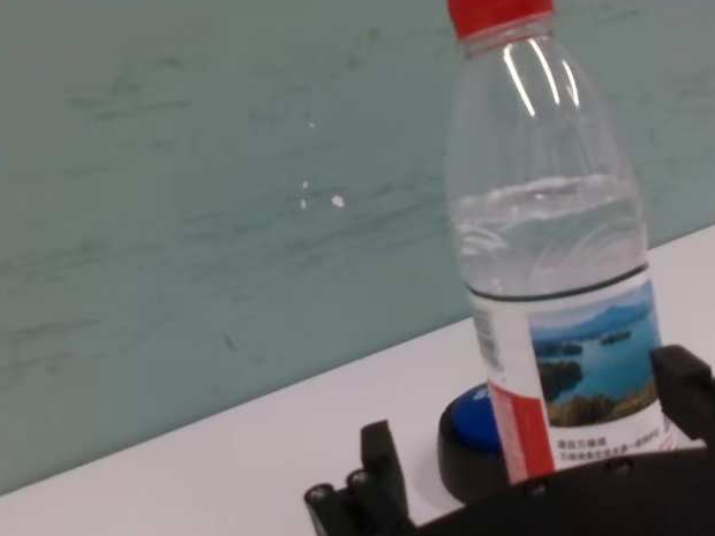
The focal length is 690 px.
Q: For this image, determine the depth of the spot at x=118, y=472.
1: 45.2 cm
2: 28.0 cm
3: 117.4 cm
4: 72.8 cm
A: 1
Q: For this image, determine the depth of the spot at x=631, y=444.
1: 15.0 cm
2: 9.9 cm
3: 22.7 cm
4: 6.6 cm
A: 3
Q: For this image, determine the depth of the spot at x=565, y=96.
1: 11.0 cm
2: 21.1 cm
A: 2
Q: For this image, determine the depth of the spot at x=202, y=444.
1: 26.9 cm
2: 46.2 cm
3: 15.7 cm
4: 9.2 cm
A: 2
Q: For this image, determine the depth of the spot at x=346, y=371.
1: 96.6 cm
2: 52.3 cm
A: 2
